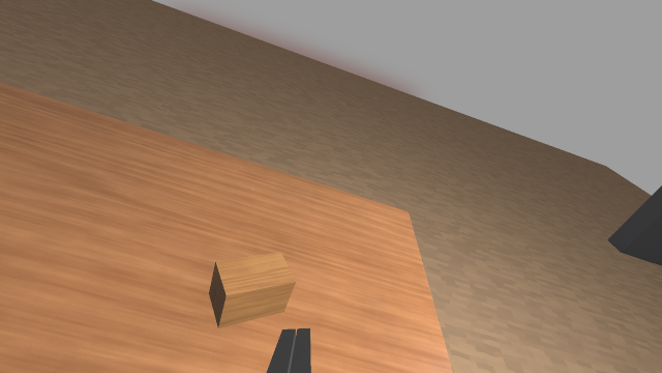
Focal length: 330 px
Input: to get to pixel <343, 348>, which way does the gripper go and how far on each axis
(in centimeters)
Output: That's 2.9 centimeters to the right, 5.3 centimeters down and 10.5 centimeters forward.
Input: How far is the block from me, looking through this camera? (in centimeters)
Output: That's 21.6 centimeters.
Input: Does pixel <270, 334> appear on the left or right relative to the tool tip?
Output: Left!
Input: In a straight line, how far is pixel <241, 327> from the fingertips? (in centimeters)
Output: About 10.9 centimeters straight-line.
